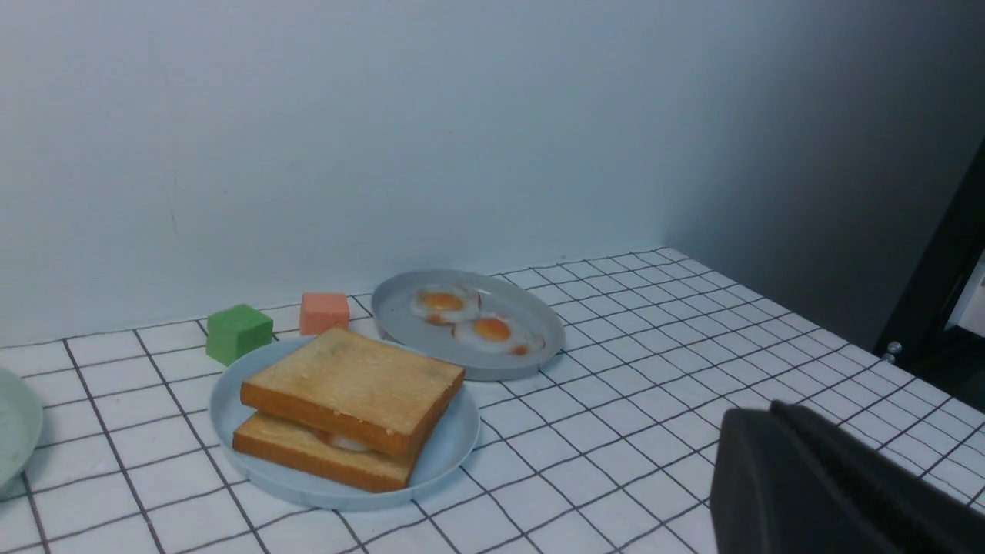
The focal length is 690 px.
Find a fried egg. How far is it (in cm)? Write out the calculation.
Position in the image: (494, 335)
Edges: (452, 331), (541, 336)
Size in pixels = sqrt((541 - 452)^2 + (336 - 331)^2) = 89 px
True size: about 9.1 cm
Depth = focal length * true size / size in pixels = 690 * 9.1 / 89 = 70.6 cm
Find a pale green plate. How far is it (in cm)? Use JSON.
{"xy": [21, 414], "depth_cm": 43.1}
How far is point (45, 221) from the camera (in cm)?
48.9
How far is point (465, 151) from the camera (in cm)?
70.8
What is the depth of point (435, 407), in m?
0.48
